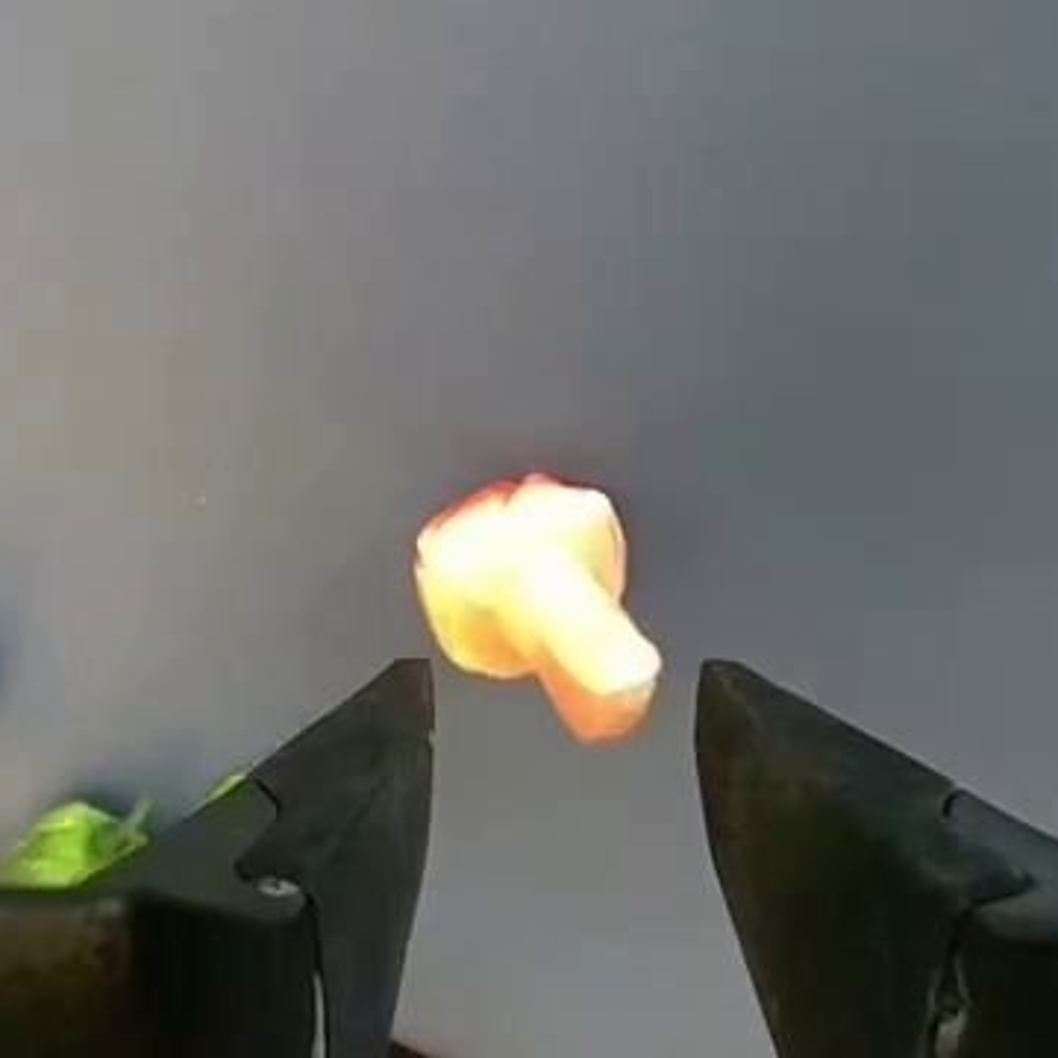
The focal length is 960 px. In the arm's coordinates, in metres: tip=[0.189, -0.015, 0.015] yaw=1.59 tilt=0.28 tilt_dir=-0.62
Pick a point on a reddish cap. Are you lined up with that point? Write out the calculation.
Reddish cap: at (527, 598)
Spot straight below the gripper: (539, 691)
Gap right in the picture ≈ -0.003 m
Gap up in the picture ≈ 0.007 m
Picture right, in the arm's axes = (cos(yaw), sin(yaw)) = (cos(1.59), sin(1.59)) = (-0.019, 1.000)
Picture up, in the arm's axes = (-sin(yaw), cos(yaw)) = (-1.000, -0.019)
Move = gap right · picture right + gap up · picture up = -0.003 · (-0.019, 1.000) + 0.007 · (-1.000, -0.019) = (-0.007, -0.003) m
Goal = tip + move = (0.189, -0.015) + (-0.007, -0.003) = (0.182, -0.018) m
Length of the move = √((-0.007)² + (-0.003)²) = 0.008 m
Lined up (within 0.02 m)? 0.008 < 0.02, so yes
